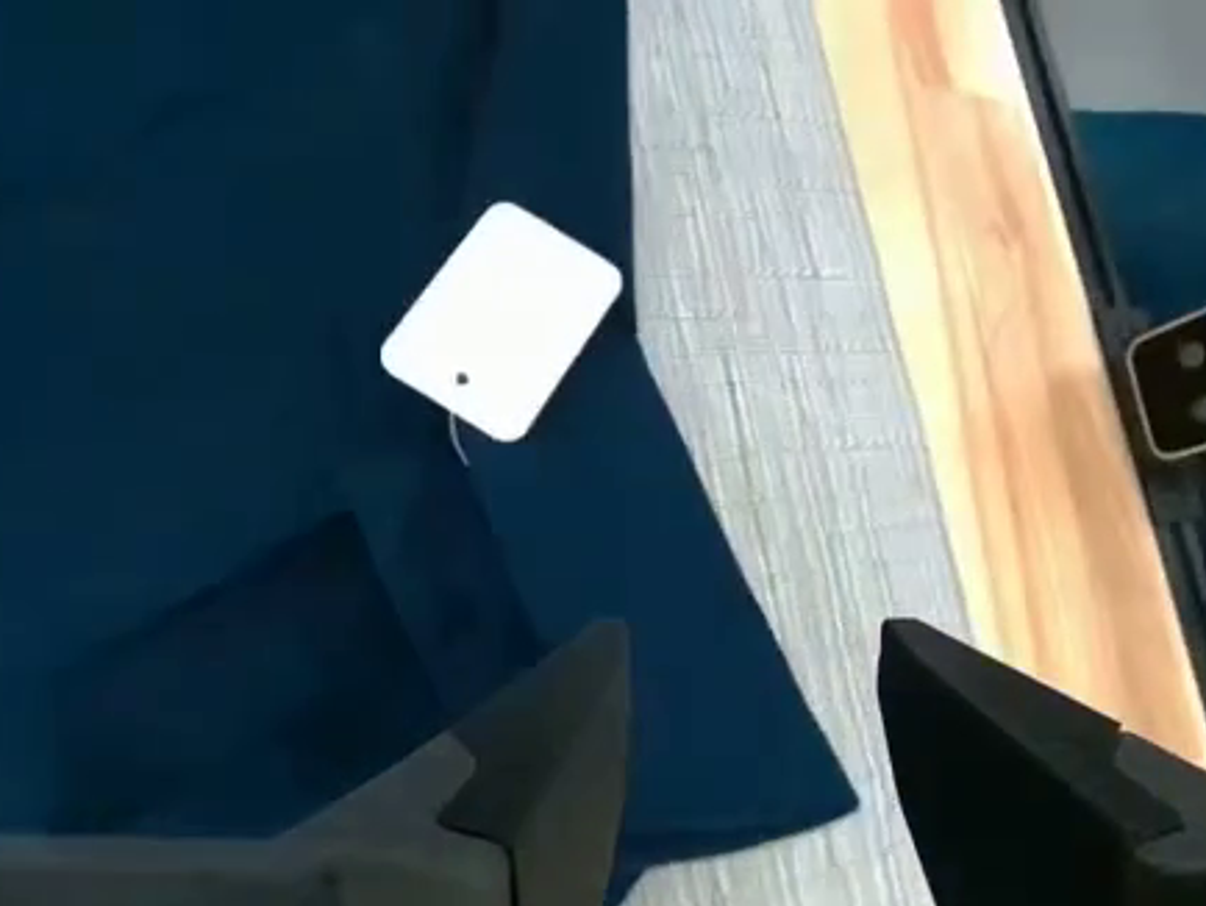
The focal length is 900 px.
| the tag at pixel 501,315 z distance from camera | 0.213 meters |
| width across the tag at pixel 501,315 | 0.037 meters |
